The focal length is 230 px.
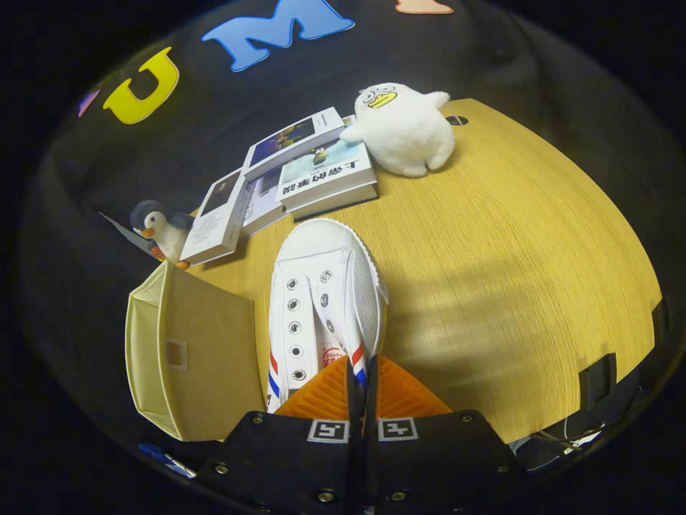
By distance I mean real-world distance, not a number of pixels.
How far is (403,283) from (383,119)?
284mm

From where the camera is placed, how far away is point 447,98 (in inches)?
10.65

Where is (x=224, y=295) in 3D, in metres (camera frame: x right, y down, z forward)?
(-0.182, 0.065, 0.323)

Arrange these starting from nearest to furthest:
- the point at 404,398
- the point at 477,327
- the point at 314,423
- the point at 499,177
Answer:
the point at 314,423 → the point at 404,398 → the point at 477,327 → the point at 499,177

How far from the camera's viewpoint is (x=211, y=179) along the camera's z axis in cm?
73.1

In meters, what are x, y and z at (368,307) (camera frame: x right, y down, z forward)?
(0.015, 0.034, 0.138)

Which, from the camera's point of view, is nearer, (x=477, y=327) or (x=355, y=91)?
(x=477, y=327)

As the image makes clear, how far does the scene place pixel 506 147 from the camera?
31.9 centimetres

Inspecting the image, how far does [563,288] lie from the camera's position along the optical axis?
189 millimetres

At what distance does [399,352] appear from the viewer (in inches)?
9.99

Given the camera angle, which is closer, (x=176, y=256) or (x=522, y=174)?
(x=522, y=174)

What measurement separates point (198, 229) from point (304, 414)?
21.02 inches

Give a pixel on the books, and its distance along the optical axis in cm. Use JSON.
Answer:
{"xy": [306, 168], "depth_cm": 39.0}

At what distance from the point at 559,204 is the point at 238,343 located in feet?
1.78

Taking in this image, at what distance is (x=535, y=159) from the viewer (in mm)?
281

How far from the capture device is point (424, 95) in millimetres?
273

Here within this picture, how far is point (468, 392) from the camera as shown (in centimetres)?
19.4

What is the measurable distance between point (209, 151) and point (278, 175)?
0.39 m

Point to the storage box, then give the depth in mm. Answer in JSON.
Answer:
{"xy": [195, 354], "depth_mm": 222}
